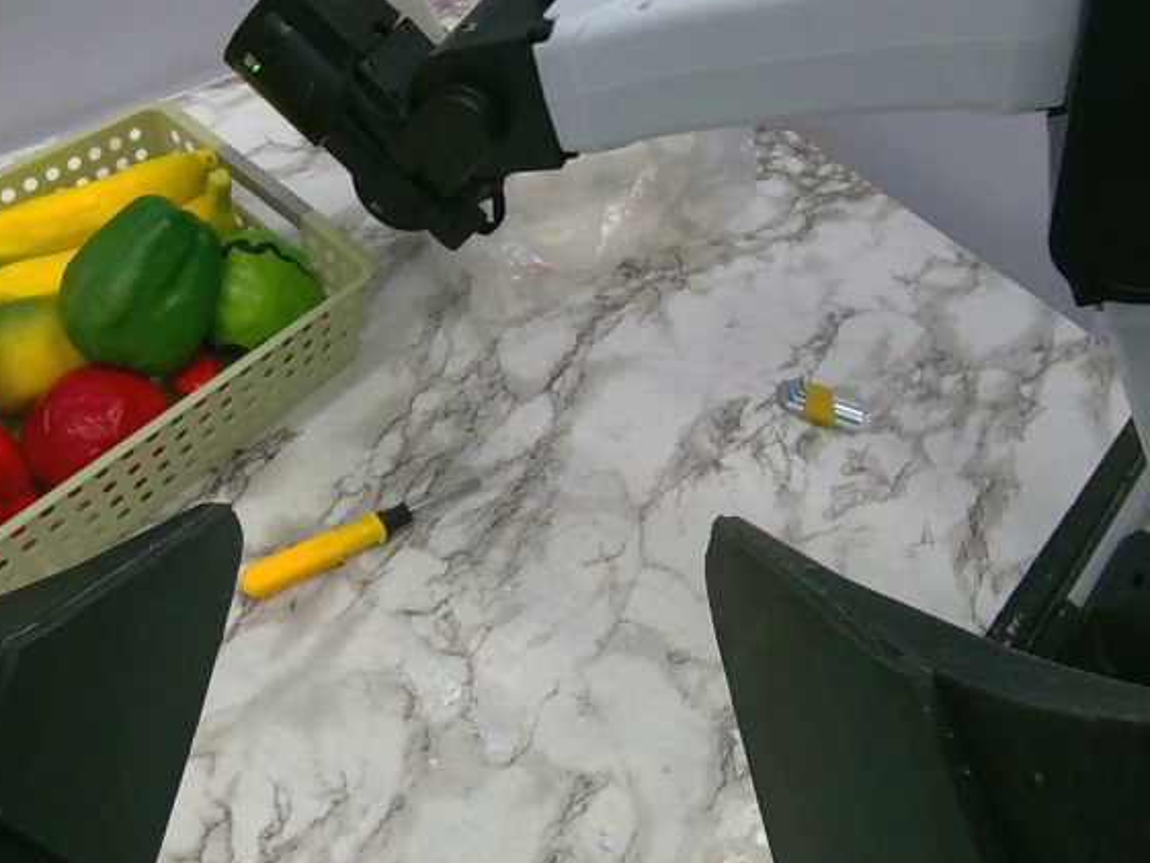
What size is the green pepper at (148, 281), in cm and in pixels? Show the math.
True size ≈ 9.3 cm
Opposite edges: (99, 364), (190, 213)
Size in pixels = √((190 - 99)² + (364 - 213)²) = 176 px
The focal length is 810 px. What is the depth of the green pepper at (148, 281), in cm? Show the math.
Depth = focal length · true size / size in pixels = 810 · 9.3 / 176 = 42.8 cm
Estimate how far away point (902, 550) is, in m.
0.517
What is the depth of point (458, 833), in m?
0.390
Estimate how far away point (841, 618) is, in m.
0.094
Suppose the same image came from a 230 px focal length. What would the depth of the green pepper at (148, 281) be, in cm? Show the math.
Depth = focal length · true size / size in pixels = 230 · 9.3 / 176 = 12.2 cm
